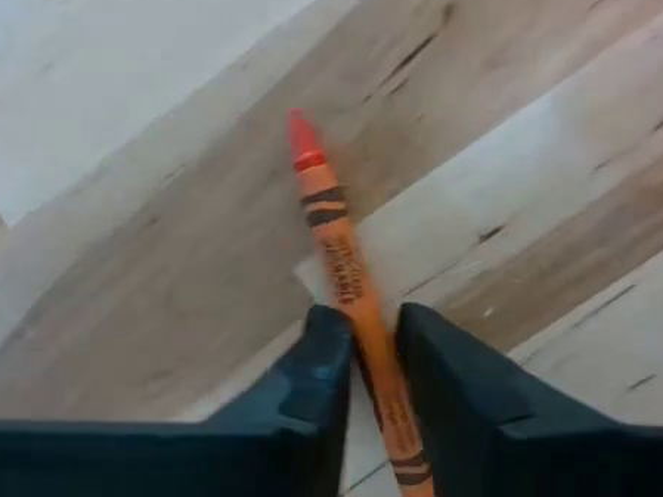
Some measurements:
Q: Estimate depth: the spot at (232, 137). Answer in a sentence.
A: It's roughly 0.091 meters from the lens.
Q: What is the distance between the camera and the spot at (448, 53)? Answer in a sentence.
A: I'd estimate 0.086 meters.
Q: Report the depth value at the spot at (564, 121). Tell me briefly.
A: Roughly 0.086 meters.
Q: How far apart are the spot at (239, 388) and the spot at (284, 314) in real space, point to point? Tell me briefly.
A: Close to 0.019 meters.
Q: Please compute the straight-line distance between the spot at (262, 3) and the spot at (232, 137). Tell me briefly.
A: 0.025 meters or so.
Q: what depth is the spot at (239, 388) at
Tell me briefly.
A: Roughly 0.100 meters from the viewpoint.
